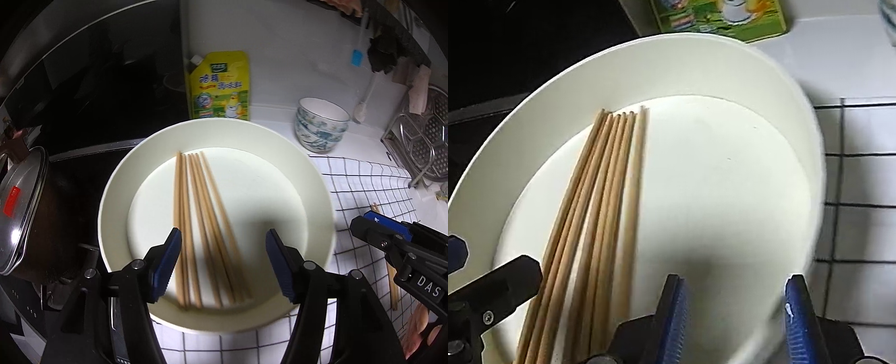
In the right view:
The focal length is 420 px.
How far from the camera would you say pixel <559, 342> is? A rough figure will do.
0.26 meters
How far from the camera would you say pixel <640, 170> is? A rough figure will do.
0.32 meters
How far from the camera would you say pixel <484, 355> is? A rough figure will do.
0.26 meters
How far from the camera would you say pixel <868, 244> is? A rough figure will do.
0.23 meters
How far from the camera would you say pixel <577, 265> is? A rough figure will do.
0.29 meters
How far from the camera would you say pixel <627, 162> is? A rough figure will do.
0.32 meters
